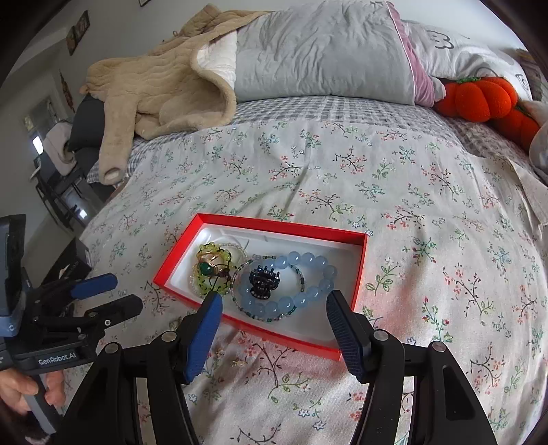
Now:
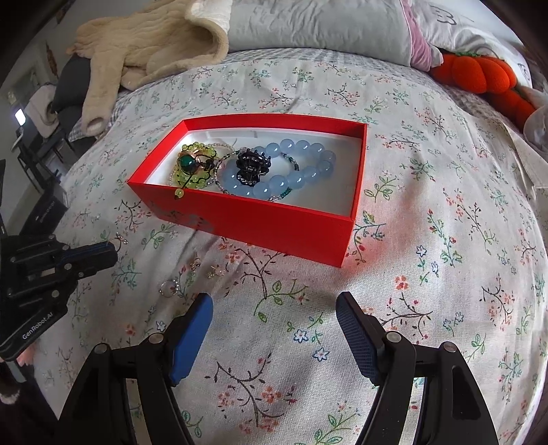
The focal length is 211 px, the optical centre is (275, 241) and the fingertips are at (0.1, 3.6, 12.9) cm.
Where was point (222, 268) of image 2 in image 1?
[242, 361]
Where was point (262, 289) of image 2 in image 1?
[274, 380]
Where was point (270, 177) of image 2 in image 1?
[279, 298]
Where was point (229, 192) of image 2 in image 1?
[245, 311]
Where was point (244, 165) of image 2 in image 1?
[256, 283]
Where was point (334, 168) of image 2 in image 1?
[334, 284]
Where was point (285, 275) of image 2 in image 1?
[293, 368]
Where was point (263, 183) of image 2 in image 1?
[273, 303]
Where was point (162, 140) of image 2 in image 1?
[181, 235]
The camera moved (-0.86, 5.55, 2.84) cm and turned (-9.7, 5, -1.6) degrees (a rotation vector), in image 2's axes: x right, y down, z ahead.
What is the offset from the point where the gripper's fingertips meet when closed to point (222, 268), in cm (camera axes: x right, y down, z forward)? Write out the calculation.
Same point in image 1: (242, 361)
Lens distortion: too large to triangulate
Estimated depth ≈ 14.8 cm
Right of the camera = (x − centre x) × depth / focal length = (222 − 275) × 14.8 / 211 = -3.7 cm
Down from the camera = (y − centre y) × depth / focal length = (268 − 241) × 14.8 / 211 = 1.9 cm
Offset = (right, down, depth) − fingertips = (-3.7, 1.9, 14.8) − (0.1, 3.6, 12.9) = (-3.8, -1.7, 1.9) cm
Would closing now pinch that exact spot? no
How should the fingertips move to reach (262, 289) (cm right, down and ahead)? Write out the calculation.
Same point in image 1: (274, 380)
Lens distortion: too large to triangulate
Estimated depth ≈ 13.3 cm
Right of the camera = (x − centre x) × depth / focal length = (262 − 275) × 13.3 / 211 = -0.8 cm
Down from the camera = (y − centre y) × depth / focal length = (289 − 241) × 13.3 / 211 = 3.0 cm
Offset = (right, down, depth) − fingertips = (-0.8, 3.0, 13.3) − (0.1, 3.6, 12.9) = (-0.9, -0.6, 0.4) cm
Would closing now pinch that exact spot? maybe
